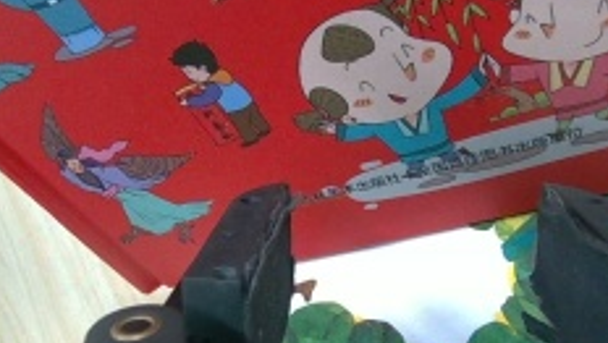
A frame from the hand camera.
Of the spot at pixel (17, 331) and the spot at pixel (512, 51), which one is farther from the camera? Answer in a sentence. The spot at pixel (17, 331) sits farther back.
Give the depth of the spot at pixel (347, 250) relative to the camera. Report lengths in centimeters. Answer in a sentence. The spot at pixel (347, 250) sits about 14.8 cm away.
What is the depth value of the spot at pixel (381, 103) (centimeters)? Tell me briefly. 11.7 cm.
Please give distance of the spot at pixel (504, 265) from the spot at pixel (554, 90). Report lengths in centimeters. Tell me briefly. Best guess: 4.1 cm.
